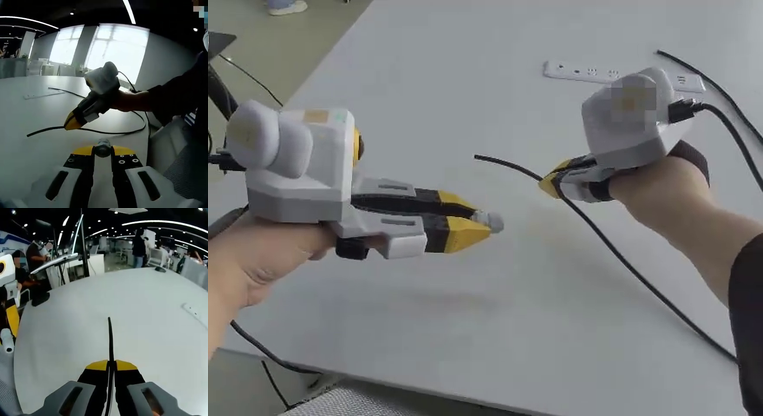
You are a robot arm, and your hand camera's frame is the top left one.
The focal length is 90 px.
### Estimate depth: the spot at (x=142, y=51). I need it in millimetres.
Approx. 2047mm

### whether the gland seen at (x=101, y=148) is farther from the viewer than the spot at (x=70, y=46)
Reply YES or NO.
NO

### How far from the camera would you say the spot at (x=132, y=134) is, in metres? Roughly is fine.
Approx. 0.37m

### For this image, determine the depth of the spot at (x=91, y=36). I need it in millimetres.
Approx. 2556mm

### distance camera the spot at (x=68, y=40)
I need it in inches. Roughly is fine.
Approx. 120in

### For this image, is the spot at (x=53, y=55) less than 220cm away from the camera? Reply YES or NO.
NO

